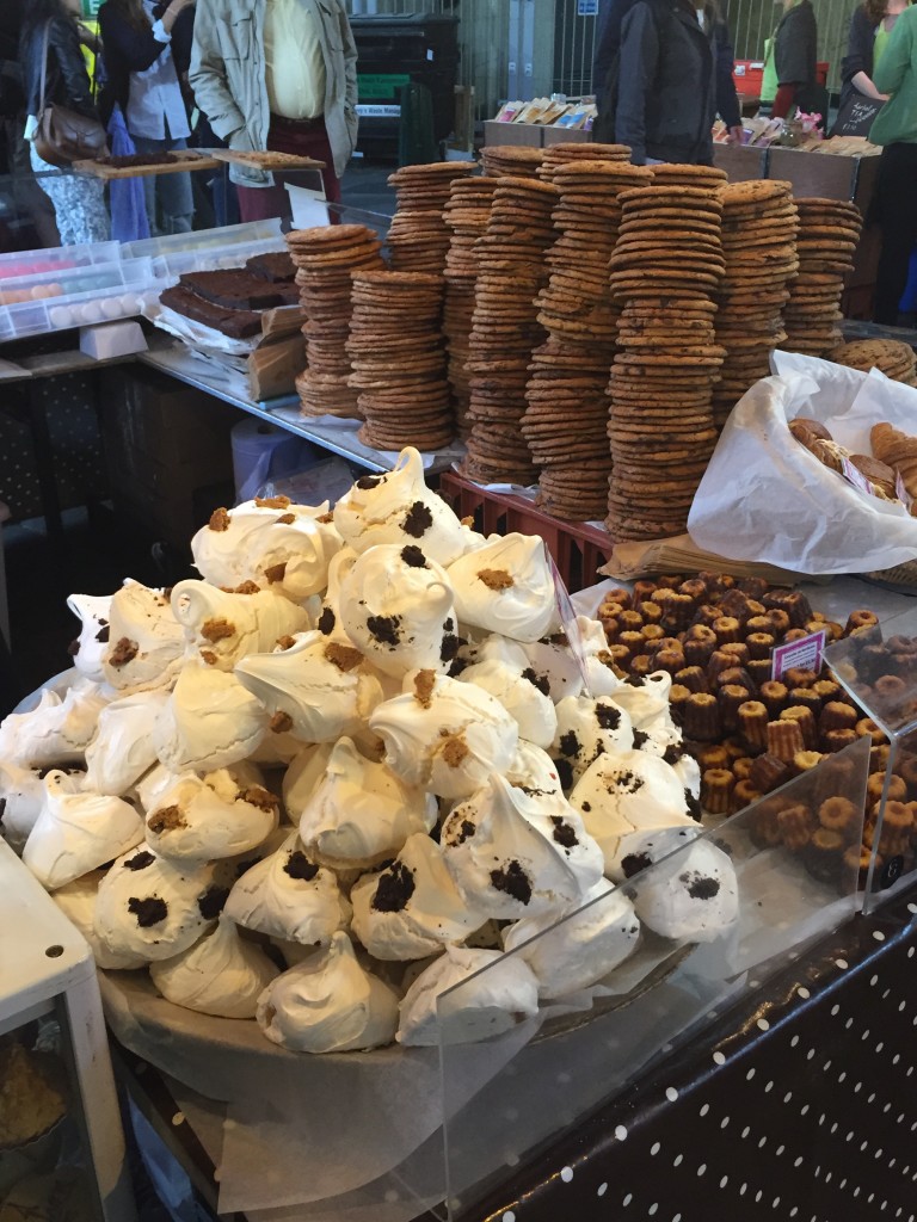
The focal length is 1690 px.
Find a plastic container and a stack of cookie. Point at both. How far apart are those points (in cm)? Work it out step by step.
Plastic container: at (203, 240), depth: about 247.4 cm
Stack of cookie: at (577, 340), depth: about 173.3 cm
Offset in the image plane: about 56.3 cm
Depth offset = 247.4 - 173.3 = 74.1 cm
Distance = sqrt(offset in the image plane^2 + depth offset^2) = sqrt(56.3^2 + 74.1^2) = 93.1 cm
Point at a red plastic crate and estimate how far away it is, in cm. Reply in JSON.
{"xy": [529, 519], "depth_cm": 184.4}
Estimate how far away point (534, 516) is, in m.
1.829
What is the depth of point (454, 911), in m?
1.118
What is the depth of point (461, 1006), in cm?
108.8
